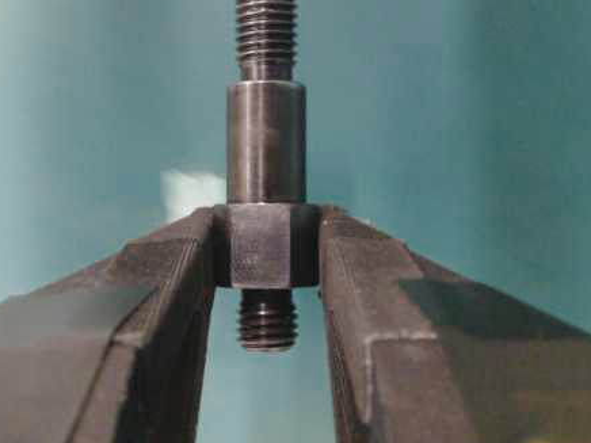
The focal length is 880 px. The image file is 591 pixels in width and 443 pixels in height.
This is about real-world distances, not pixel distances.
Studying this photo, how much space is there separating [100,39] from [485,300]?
0.449 feet

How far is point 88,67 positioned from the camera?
0.663 ft

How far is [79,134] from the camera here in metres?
0.202

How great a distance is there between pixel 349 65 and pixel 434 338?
13.4 centimetres

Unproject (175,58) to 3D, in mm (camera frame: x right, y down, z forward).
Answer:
(-28, -38, 203)

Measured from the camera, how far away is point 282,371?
0.672ft

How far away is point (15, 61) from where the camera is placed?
0.201 m

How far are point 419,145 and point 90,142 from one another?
7.6 cm

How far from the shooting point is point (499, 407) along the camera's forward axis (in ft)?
0.225

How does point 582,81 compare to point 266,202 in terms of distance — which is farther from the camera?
point 582,81

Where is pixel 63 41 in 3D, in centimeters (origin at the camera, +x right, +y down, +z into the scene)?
(-5.4, -4.2, 20.2)

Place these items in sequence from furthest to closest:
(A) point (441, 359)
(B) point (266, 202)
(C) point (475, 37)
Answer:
(C) point (475, 37), (B) point (266, 202), (A) point (441, 359)

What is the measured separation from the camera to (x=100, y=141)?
20.2 cm

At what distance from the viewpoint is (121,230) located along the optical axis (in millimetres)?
203

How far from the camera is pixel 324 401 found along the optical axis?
205 mm

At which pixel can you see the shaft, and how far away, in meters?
[266,160], 0.152 meters

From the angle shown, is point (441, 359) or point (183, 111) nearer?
point (441, 359)

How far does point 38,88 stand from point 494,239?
0.111m
